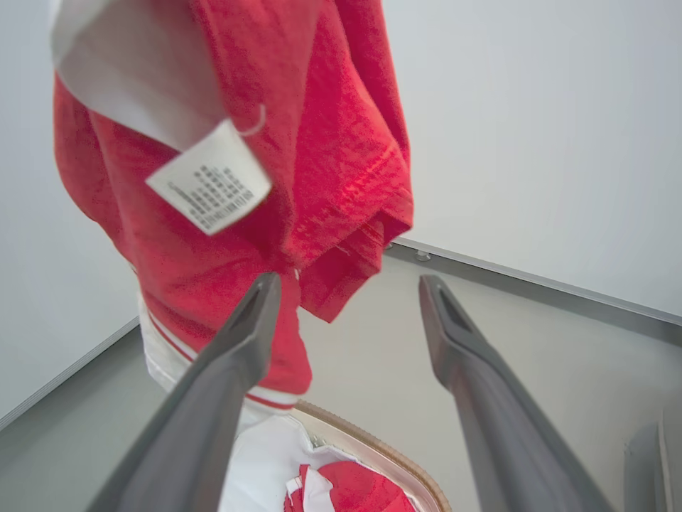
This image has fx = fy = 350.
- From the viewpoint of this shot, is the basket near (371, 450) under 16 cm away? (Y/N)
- N
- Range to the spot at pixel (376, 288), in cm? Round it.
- 79 cm
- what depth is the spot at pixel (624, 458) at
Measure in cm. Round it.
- 49 cm
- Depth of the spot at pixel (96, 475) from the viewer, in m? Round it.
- 0.49 m
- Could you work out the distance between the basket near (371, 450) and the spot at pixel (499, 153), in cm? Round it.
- 50 cm
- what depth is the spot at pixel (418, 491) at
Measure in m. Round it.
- 0.34 m
